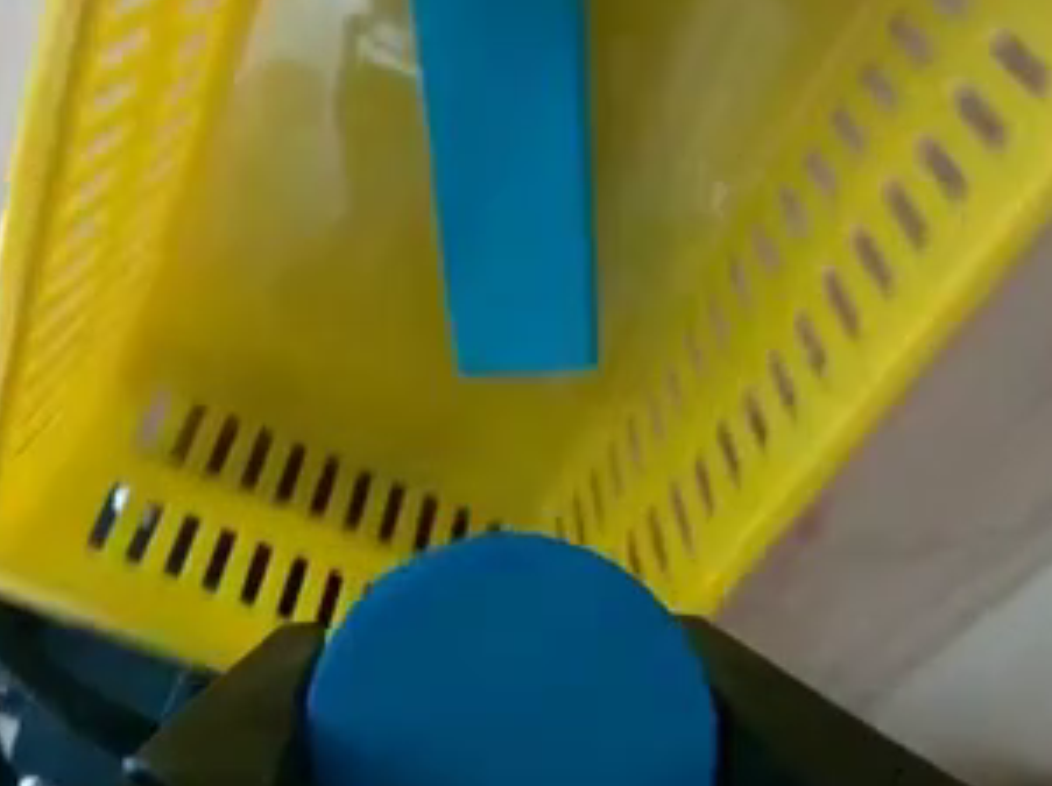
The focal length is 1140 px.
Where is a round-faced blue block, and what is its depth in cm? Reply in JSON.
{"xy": [512, 735], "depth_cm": 8.4}
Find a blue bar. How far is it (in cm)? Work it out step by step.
Pixel: (512, 127)
Edge pixels: (429, 130), (593, 122)
Apparent span = √((593 - 429)² + (130 - 122)²) = 164 px
True span ≈ 2.4 cm
Distance = focal length × true span / apparent span = 1140 × 2.4 / 164 = 16.7 cm
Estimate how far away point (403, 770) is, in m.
0.085
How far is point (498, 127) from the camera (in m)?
0.165
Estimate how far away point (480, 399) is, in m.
0.218
